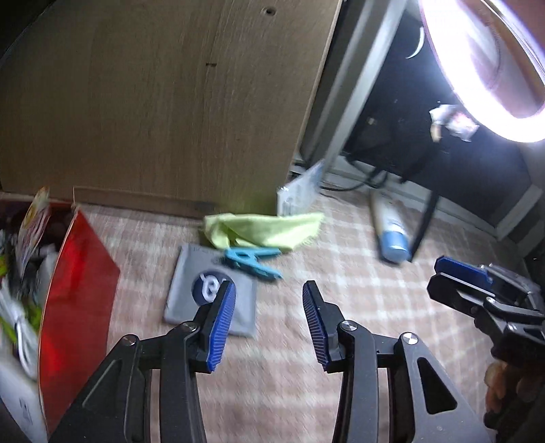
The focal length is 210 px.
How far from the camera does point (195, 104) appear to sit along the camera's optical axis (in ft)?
0.466

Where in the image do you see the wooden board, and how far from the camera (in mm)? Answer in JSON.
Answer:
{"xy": [163, 102], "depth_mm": 136}

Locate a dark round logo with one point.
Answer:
(211, 292)

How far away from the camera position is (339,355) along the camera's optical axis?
0.063 m

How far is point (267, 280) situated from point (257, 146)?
0.414 ft

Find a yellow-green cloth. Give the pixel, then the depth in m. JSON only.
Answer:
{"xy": [266, 232], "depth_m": 0.216}

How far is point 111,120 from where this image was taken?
13.6 cm

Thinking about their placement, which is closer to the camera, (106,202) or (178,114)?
(178,114)

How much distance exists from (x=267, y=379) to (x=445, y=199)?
21.84 inches

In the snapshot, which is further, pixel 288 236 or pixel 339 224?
pixel 339 224

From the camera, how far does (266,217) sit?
214 mm

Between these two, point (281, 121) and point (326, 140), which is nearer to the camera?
point (281, 121)

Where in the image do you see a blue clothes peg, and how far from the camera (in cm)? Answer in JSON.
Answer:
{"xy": [252, 260], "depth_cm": 20.1}

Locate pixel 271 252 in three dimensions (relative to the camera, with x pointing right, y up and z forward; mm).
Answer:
(0, -25, 217)

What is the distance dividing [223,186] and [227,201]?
17mm

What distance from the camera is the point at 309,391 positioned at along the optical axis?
141mm

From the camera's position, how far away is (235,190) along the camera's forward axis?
0.198 metres

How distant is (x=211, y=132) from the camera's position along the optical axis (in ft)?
0.524

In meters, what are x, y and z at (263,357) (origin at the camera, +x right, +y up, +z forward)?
(-0.006, -0.110, 0.155)

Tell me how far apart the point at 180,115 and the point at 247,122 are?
5.9 centimetres

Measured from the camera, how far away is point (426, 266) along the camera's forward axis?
272 mm
